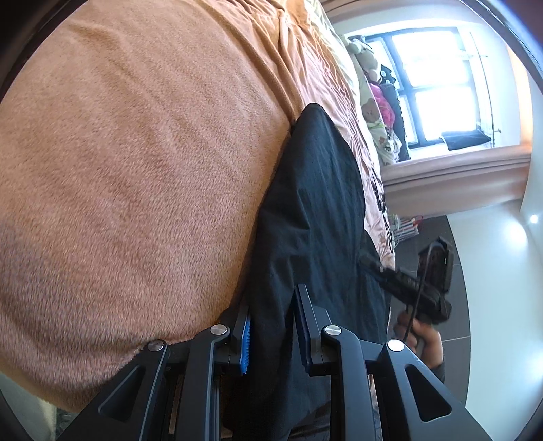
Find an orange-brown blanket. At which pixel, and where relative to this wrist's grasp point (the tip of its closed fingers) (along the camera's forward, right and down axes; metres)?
(135, 169), offset (-0.066, -0.052, -0.060)

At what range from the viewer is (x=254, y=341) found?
8.4 centimetres

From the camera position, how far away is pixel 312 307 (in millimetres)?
92

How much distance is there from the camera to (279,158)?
167 mm

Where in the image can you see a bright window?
(433, 84)

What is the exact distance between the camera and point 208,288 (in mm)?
88

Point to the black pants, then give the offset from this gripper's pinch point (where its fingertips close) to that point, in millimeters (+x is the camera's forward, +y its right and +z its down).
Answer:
(311, 210), offset (28, 31, -54)

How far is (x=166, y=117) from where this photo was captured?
7.7cm

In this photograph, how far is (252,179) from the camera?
129 millimetres

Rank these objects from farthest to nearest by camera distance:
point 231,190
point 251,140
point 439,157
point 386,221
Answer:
1. point 439,157
2. point 386,221
3. point 251,140
4. point 231,190

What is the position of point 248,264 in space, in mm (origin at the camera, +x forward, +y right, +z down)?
(114, -13, 16)

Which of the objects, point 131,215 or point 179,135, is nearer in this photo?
point 131,215

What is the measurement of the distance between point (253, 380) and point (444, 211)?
93.60 inches

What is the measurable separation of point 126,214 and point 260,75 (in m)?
0.187

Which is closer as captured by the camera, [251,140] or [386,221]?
[251,140]

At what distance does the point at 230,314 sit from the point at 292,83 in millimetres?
261

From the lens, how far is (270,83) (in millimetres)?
175

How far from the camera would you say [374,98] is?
122.2 centimetres

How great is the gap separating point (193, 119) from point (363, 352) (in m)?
0.131

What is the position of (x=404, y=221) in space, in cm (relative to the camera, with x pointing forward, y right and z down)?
(180.6, 133.3, -14.0)
